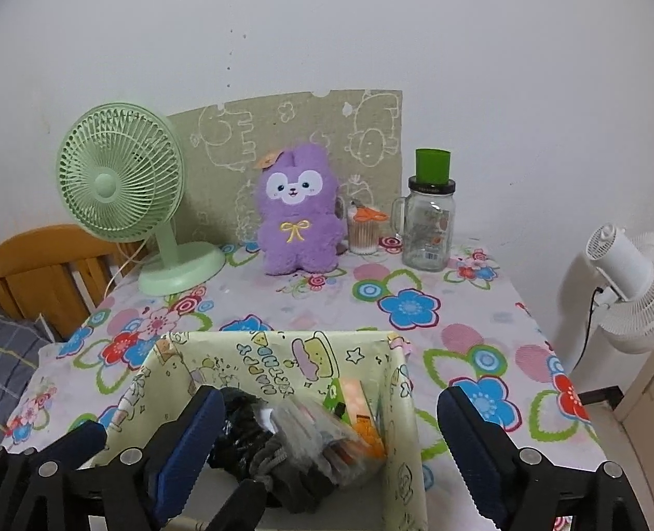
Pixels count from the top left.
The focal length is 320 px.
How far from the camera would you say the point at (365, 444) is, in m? About 0.172 metres.
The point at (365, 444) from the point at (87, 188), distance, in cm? About 45.8 centimetres.
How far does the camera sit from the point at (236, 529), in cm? About 6.9 centimetres.
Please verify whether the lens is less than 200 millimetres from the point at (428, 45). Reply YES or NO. NO.
